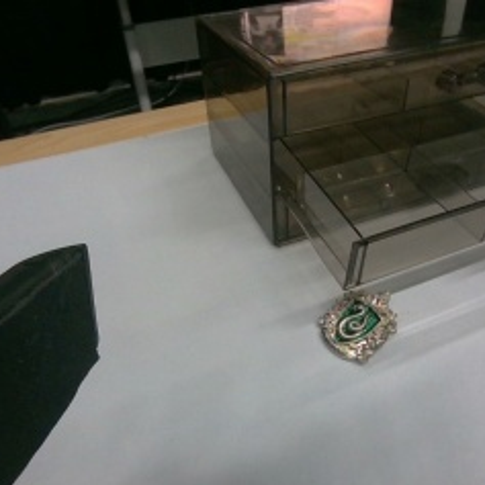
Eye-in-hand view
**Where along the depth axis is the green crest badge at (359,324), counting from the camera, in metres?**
The distance between the lens and the green crest badge at (359,324) is 0.217 metres.

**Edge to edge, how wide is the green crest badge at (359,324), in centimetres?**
For the green crest badge at (359,324), the width is 3.8 centimetres.

